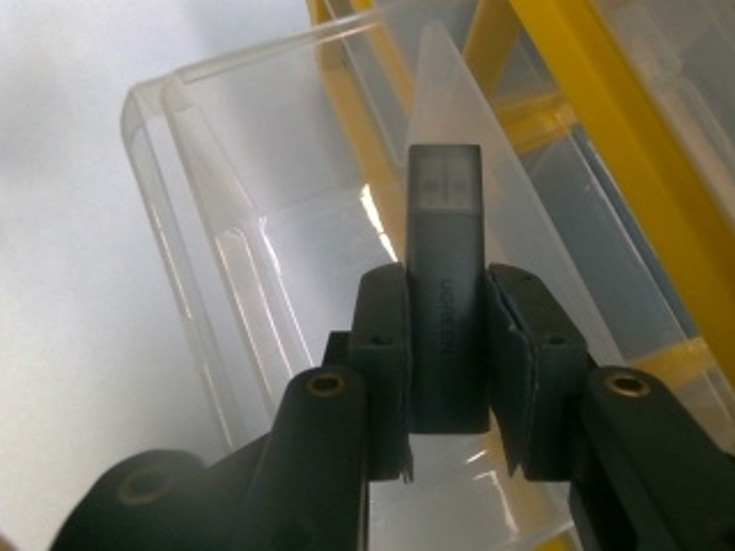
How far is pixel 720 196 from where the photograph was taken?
0.089 m

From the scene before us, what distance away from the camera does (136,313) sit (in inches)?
11.73

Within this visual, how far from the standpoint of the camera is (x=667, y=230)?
93 mm

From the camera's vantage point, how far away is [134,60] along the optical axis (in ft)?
1.138

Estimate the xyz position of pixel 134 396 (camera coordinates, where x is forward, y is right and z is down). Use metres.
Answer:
(0.285, -0.128, 0.067)

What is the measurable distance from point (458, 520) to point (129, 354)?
0.672 feet

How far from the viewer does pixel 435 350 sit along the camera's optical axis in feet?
0.320

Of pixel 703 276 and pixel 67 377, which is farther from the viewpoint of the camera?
pixel 67 377

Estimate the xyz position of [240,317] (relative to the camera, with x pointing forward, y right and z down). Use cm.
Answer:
(29.6, -7.3, 2.5)

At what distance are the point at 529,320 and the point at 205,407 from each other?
24.5 centimetres

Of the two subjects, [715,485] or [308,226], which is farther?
[308,226]

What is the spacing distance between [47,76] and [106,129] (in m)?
0.057

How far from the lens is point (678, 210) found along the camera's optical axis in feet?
0.296

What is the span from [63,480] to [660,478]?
0.305m

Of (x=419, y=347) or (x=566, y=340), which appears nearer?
(x=566, y=340)

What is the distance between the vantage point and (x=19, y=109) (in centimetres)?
33.3

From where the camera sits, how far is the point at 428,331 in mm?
99

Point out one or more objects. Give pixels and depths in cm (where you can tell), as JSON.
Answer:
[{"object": "dark grey rectangular stick", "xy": [444, 311], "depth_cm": 10.0}, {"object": "clear drawer", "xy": [260, 265]}]
